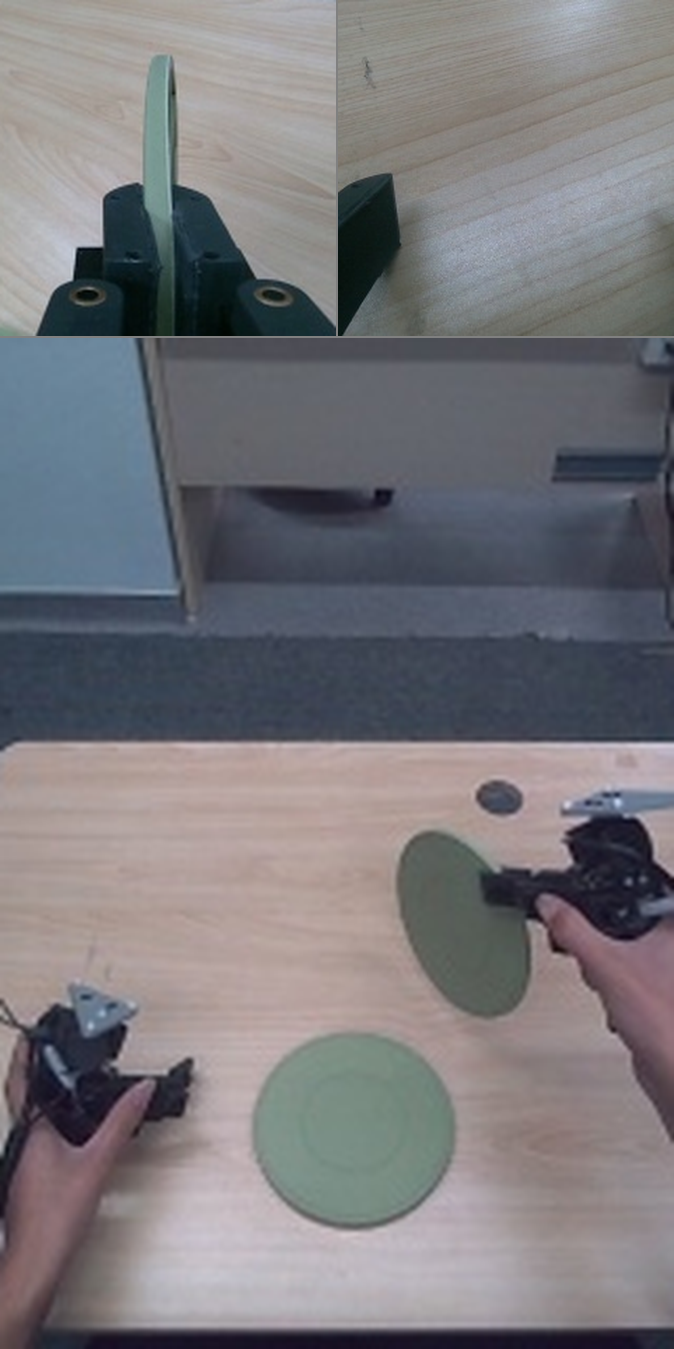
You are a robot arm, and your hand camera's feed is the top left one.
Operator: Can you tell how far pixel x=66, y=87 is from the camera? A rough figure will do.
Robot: The camera is 42 centimetres from pixel x=66, y=87.
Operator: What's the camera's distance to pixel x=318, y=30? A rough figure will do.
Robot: About 39 centimetres from the camera.
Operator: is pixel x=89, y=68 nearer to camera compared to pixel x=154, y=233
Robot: no
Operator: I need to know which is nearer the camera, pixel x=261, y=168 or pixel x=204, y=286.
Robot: Pixel x=204, y=286, by the look of it.
